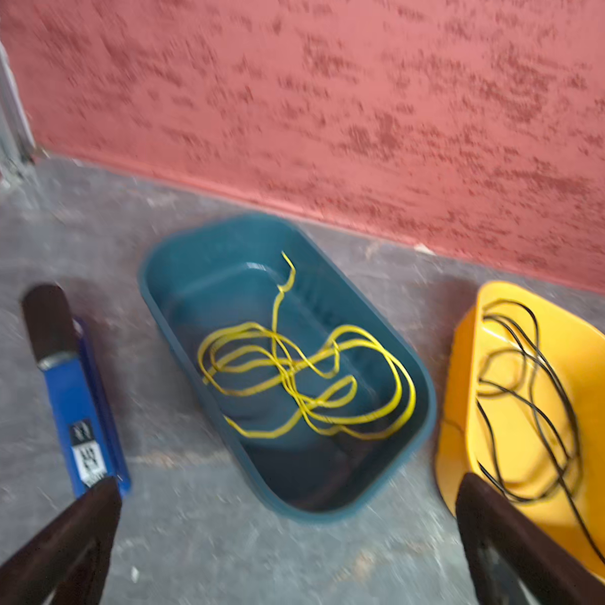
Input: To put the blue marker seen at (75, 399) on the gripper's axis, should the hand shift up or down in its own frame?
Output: down
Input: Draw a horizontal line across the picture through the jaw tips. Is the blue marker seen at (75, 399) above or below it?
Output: Above.
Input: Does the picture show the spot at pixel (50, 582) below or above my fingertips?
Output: Below.
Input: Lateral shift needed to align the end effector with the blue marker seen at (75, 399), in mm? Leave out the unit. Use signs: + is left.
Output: 138
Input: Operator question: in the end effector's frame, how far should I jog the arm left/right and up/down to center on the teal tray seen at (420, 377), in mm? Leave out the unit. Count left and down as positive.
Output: -110, 88
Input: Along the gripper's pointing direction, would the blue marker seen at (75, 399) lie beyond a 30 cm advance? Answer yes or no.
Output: No.
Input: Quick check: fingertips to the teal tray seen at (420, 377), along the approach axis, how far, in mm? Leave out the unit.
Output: 158
